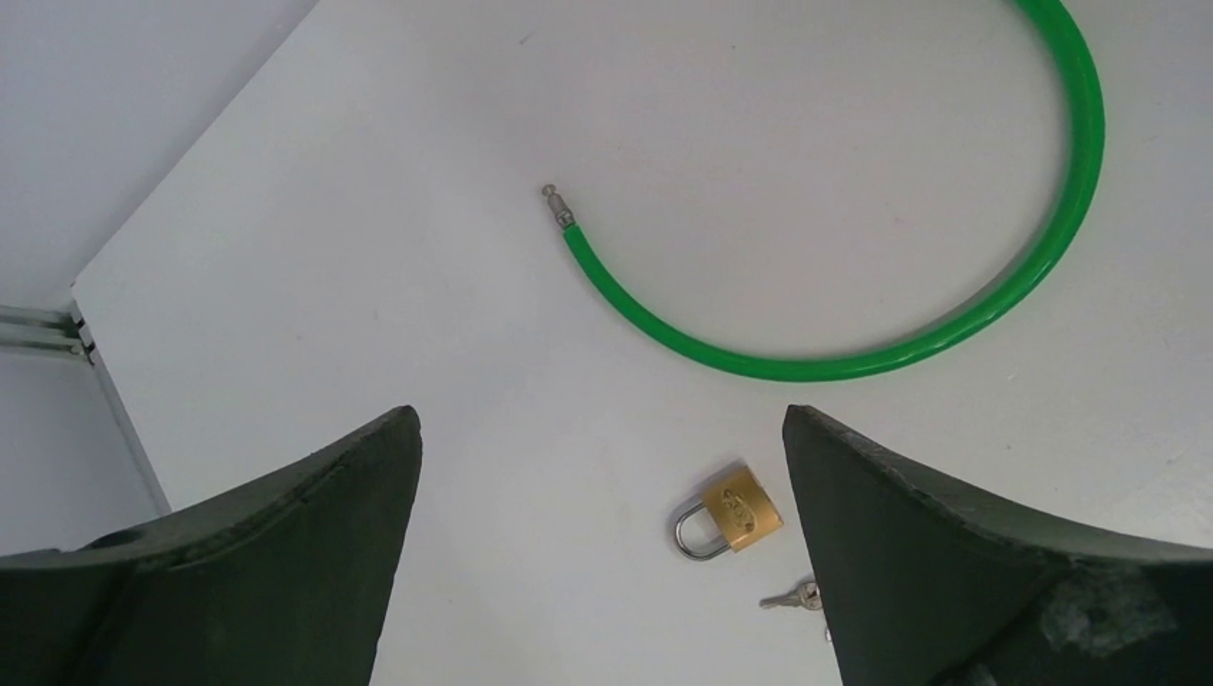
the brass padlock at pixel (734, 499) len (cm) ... 5.9
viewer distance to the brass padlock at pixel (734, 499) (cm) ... 33.4
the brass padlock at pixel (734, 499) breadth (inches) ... 1.4
